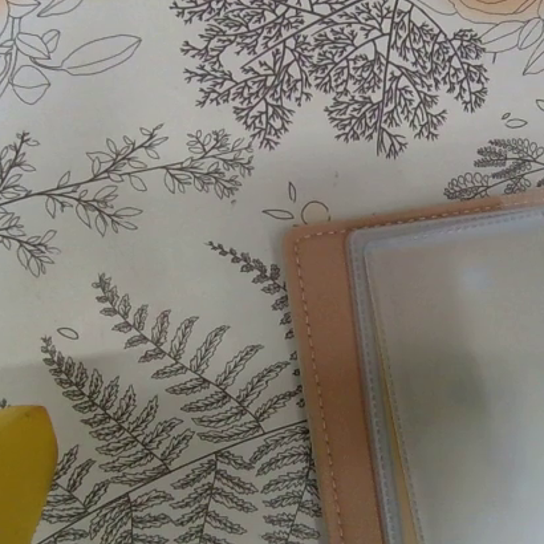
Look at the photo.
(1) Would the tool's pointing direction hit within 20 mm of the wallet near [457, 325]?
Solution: no
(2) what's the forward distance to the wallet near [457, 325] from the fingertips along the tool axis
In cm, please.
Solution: 3.8 cm
